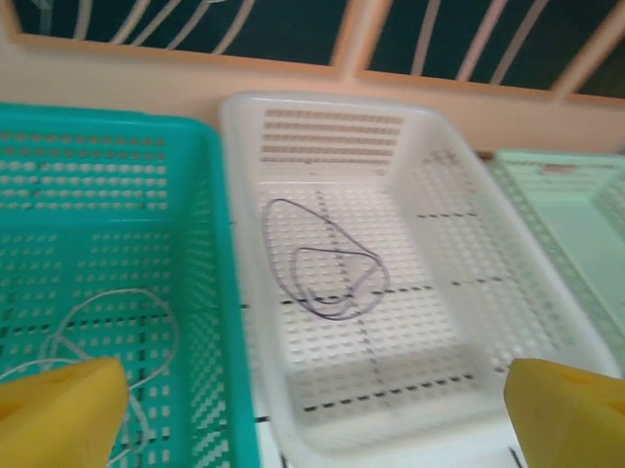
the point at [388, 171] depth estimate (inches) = 20
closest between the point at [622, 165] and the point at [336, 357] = point at [336, 357]
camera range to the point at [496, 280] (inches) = 15
